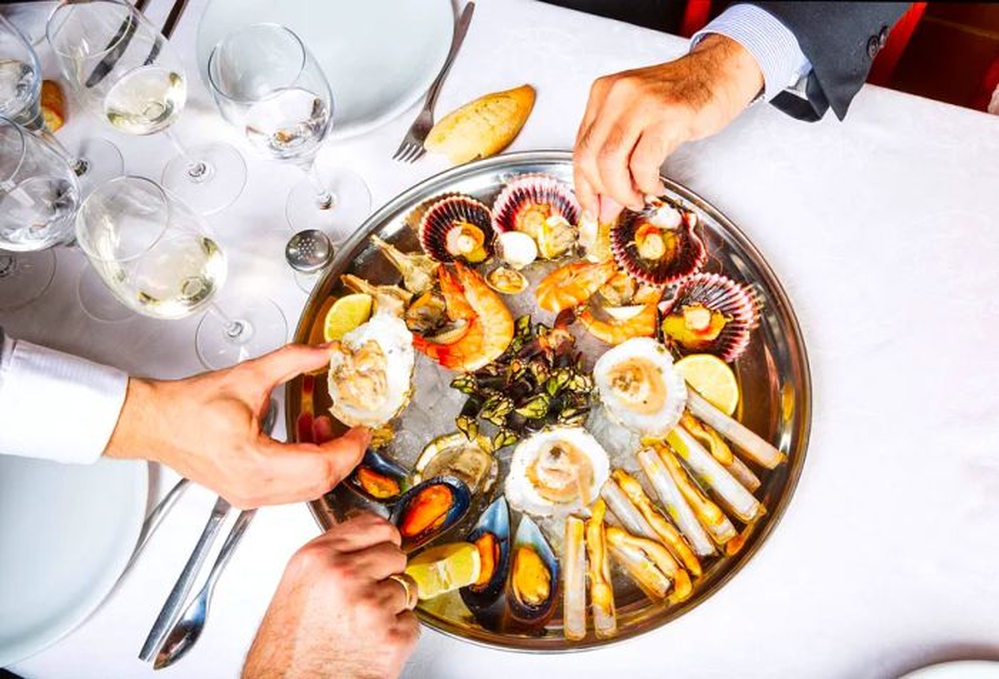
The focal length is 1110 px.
[request] What's the z-distance of the wine glass seen at [286, 121] from the camera, in centimetres? Digits only.
[reply] 82.8
[request] Taking depth into account, what's the distance between the wine glass seen at [286, 121] and the round serving tray seen at [752, 370], in centimetres? Digits only.
[reply] 40.0
[request] Let me know whether the razor clam seen at [600, 574] is farther from the camera than 40 cm.
[reply] yep
[request] From where this photo was taken, how far away is the shrimp seen at [477, 321], in centimetres? Digits only.
[reply] 84.5
[request] Along the viewing direction, how far away is the mussel seen at [490, 564], in centimetres? Digits only.
[reply] 79.4
[request] How much distance separates the camera from the seafood platter seen at [561, 400], in centimetres? Digits only.
[reply] 82.9
[request] Depth to the round serving tray, please. Use centimetres. Digits only.
[reply] 84.6
[request] Compute the depth of the point at [437, 552] in camera coordinates. Use centimetres. Digits only.
[reply] 79.4
